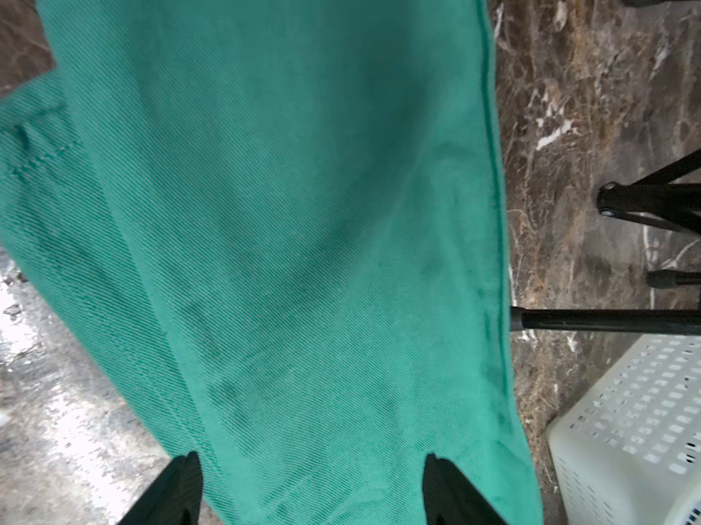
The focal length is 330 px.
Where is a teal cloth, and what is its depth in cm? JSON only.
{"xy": [237, 187], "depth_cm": 15.4}
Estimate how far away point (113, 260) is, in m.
0.147
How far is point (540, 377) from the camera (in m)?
0.299
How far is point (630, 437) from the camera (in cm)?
26.0
